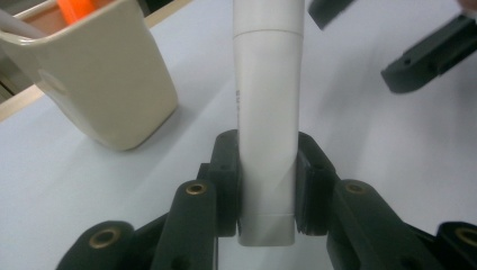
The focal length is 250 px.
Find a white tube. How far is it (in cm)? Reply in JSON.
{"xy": [267, 19], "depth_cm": 7.9}
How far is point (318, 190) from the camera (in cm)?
7.7
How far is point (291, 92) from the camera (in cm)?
8.4
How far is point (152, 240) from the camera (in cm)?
6.5
